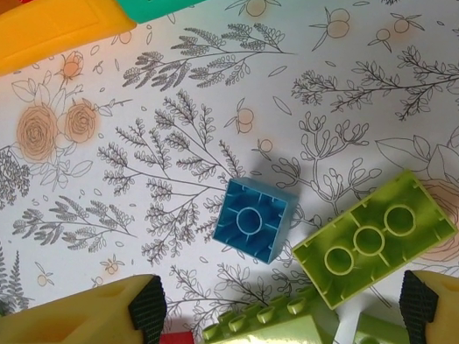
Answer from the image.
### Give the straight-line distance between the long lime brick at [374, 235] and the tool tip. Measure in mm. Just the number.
72

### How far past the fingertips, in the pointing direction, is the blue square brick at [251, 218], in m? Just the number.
0.072

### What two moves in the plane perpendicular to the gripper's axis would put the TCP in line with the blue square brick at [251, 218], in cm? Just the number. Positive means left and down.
1.4, 2.7

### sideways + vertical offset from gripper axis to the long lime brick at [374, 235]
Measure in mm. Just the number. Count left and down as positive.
-42, 24

